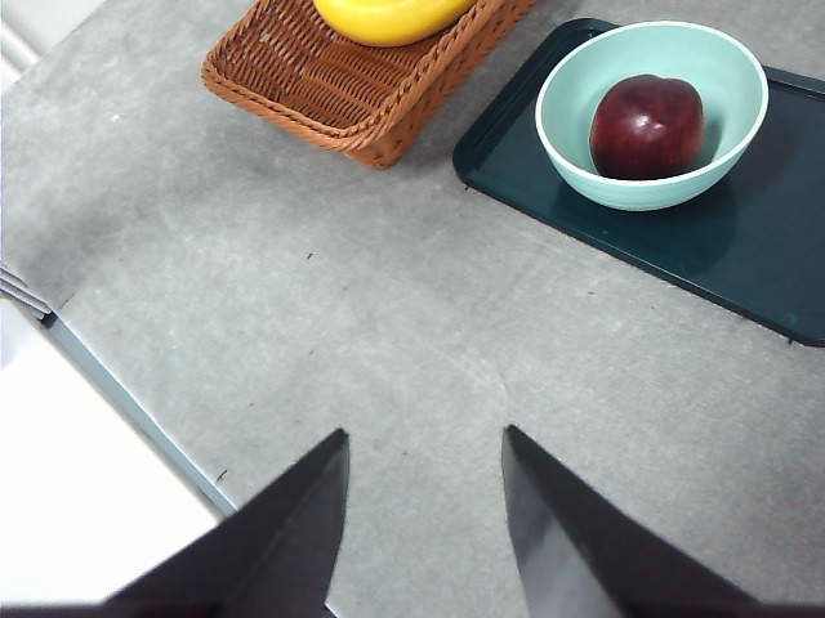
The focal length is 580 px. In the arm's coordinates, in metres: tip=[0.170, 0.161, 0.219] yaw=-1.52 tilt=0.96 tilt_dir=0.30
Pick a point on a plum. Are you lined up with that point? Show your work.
Plum: at (646, 124)
Where the gripper would land, going straight down: (553, 570)
Error right in the image ≈ 0.081 m
Error up in the image ≈ 0.213 m
Image right, in the arm's axes = (cos(yaw), sin(yaw)) = (cos(-1.52), sin(-1.52)) = (0.051, -0.999)
Image up, in the arm's axes = (-sin(yaw), cos(yaw)) = (0.999, 0.051)
Move = error right × image right + error up × image up = 0.081 × (0.051, -0.999) + 0.213 × (0.999, 0.051) = (0.217, -0.070) m
Goal = tip + move = (0.170, 0.161) + (0.217, -0.070) = (0.387, 0.091) m
Distance to move = √(0.217² + (-0.070)²) = 0.228 m
Lined up (within 0.02 m)? 0.228 ≥ 0.02, so no
